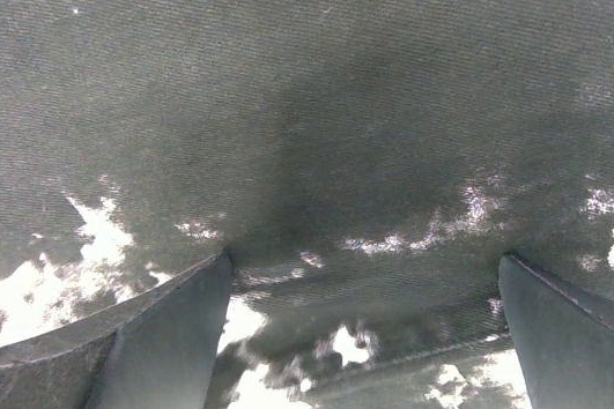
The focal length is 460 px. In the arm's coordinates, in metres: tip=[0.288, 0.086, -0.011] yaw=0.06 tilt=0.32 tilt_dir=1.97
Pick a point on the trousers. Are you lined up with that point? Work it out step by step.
Trousers: at (365, 90)
Spot straight below the gripper: (365, 265)
Gap right in the picture ≈ 0.001 m
Gap up in the picture ≈ 0.059 m
Picture right, in the arm's axes = (cos(yaw), sin(yaw)) = (cos(0.06), sin(0.06)) = (0.998, 0.060)
Picture up, in the arm's axes = (-sin(yaw), cos(yaw)) = (-0.060, 0.998)
Move = gap right × picture right + gap up × picture up = 0.001 × (0.998, 0.060) + 0.059 × (-0.060, 0.998) = (-0.003, 0.059) m
Target = tip + move = (0.288, 0.086) + (-0.003, 0.059) = (0.285, 0.145) m
Distance to move = √((-0.003)² + 0.059²) = 0.059 m
Lined up (within 0.02 m)? 0.059 ≥ 0.02, so no
